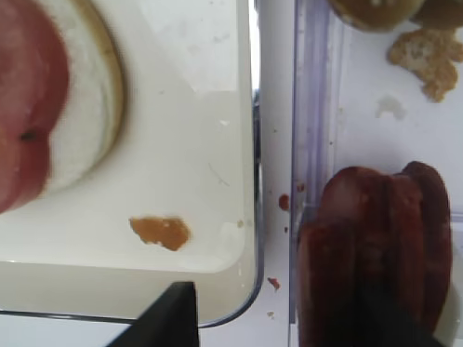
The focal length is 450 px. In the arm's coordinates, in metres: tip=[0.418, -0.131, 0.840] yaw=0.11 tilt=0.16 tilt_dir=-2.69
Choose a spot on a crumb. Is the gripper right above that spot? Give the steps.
Crumb: pixel (424, 51)
Going straight down, the gripper lands at: (302, 199)
Error right in the image ≈ 0.040 m
Error up in the image ≈ 0.059 m
Image right, in the arm's axes = (cos(yaw), sin(yaw)) = (cos(0.11), sin(0.11)) = (0.994, 0.110)
Image up, in the arm's axes = (-sin(yaw), cos(yaw)) = (-0.110, 0.994)
Move = error right × image right + error up × image up = 0.040 × (0.994, 0.110) + 0.059 × (-0.110, 0.994) = (0.033, 0.063) m
Goal = tip + move = (0.418, -0.131) + (0.033, 0.063) = (0.451, -0.068) m
Length of the move = √(0.033² + 0.063²) = 0.071 m
Lined up (within 0.02 m)? 0.071 ≥ 0.02, so no
